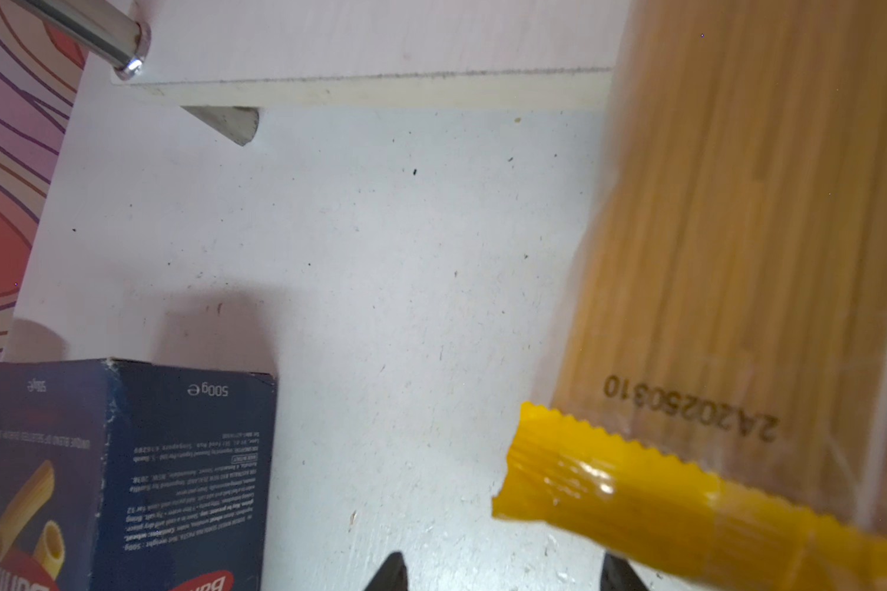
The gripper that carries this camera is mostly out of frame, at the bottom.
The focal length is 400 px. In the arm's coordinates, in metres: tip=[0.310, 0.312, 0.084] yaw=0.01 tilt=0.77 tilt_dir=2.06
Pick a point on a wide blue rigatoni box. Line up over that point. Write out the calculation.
Wide blue rigatoni box: pixel (112, 506)
Where the gripper would land: (563, 515)
Error right in the picture ≈ -0.165 m
Error up in the picture ≈ 0.005 m
Picture right, in the arm's axes = (cos(yaw), sin(yaw)) = (cos(0.01), sin(0.01)) = (1.000, 0.010)
Picture up, in the arm's axes = (-sin(yaw), cos(yaw)) = (-0.010, 1.000)
Move = error right × picture right + error up × picture up = -0.165 × (1.000, 0.010) + 0.005 × (-0.010, 1.000) = (-0.165, 0.003) m
Goal = tip + move = (0.310, 0.312) + (-0.165, 0.003) = (0.145, 0.315) m
Distance to move = √((-0.165)² + 0.003²) = 0.165 m
Lined up before the move (within 0.02 m)? 0.165 ≥ 0.02, so no
